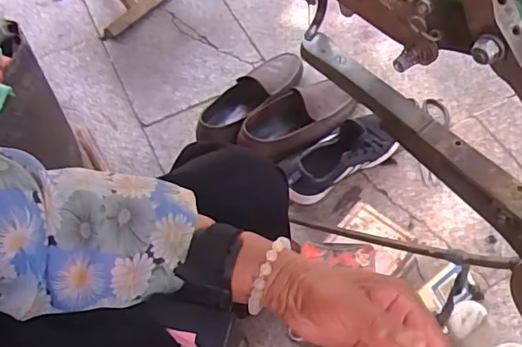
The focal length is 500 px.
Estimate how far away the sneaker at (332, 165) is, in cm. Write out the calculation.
Edges: (289, 197), (391, 136)
True size across the line of sight ~ 22.0 cm
Size in pixels = sqrt((391 - 289)**2 + (197 - 136)**2) = 119 px
Distance from the camera = focal length * true size / size in pixels = 500 * 22.0 / 119 = 92.4 cm
